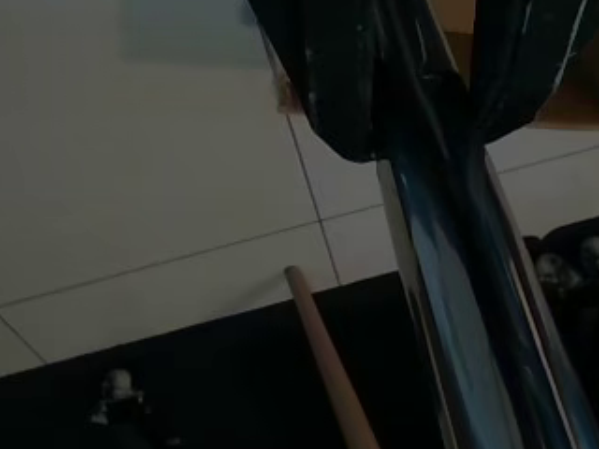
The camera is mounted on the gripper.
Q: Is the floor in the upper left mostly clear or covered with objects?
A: The floor in the upper left is mostly clear.
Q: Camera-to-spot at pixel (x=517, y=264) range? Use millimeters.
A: roughly 91 mm
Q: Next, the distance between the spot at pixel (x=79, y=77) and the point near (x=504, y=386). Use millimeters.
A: roughly 808 mm
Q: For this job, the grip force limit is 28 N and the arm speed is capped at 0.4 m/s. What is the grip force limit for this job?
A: 28 N
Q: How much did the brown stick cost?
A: The photo can't show what the brown stick cost.
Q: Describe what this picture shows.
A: A dim view from a gripper camera shows dark fingers around a shiny metallic pole, with a brown stick, dark objects and a pale tiled floor beyond.
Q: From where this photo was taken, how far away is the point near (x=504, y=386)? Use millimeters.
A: roughly 85 mm
